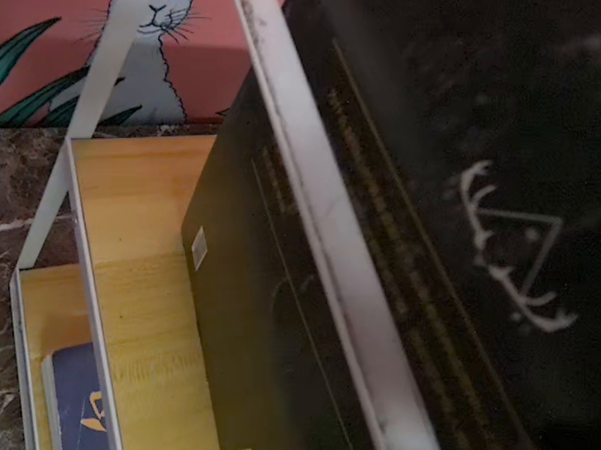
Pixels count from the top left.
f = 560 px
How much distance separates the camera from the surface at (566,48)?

8.5 cm or so.

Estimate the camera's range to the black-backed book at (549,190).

I'd estimate 9.1 cm.

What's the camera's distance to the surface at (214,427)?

Roughly 23.9 cm.

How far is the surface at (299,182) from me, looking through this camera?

I'd estimate 10.7 cm.

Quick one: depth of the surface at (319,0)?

Close to 13.4 cm.

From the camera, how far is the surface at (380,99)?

Depth: 12.0 cm.

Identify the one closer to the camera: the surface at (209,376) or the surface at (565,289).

Closer: the surface at (565,289)

